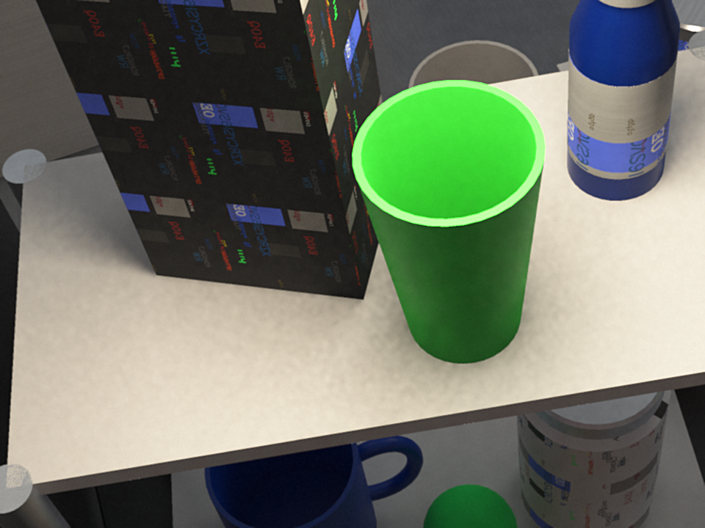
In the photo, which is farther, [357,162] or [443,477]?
[443,477]

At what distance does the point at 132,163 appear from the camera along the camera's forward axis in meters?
0.483

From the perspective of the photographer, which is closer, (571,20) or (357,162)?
(357,162)

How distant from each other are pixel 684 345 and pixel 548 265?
2.61 inches

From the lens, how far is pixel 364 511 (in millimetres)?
729

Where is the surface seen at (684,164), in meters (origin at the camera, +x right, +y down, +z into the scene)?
(0.147, -0.044, 0.548)

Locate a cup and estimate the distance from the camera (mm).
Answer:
(448, 177), 484 mm

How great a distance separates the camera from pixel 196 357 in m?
0.520

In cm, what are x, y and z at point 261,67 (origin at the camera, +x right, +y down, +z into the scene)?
(-3.1, -6.7, 42.1)

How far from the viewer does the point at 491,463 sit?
2.601ft

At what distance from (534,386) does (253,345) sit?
0.388 feet

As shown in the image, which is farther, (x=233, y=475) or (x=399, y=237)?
(x=233, y=475)

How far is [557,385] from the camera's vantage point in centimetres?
49.1

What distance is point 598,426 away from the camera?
63.3 centimetres

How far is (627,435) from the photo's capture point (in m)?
0.645

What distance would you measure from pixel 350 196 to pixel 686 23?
0.436 metres

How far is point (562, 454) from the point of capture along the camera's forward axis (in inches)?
25.94

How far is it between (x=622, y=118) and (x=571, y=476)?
248mm
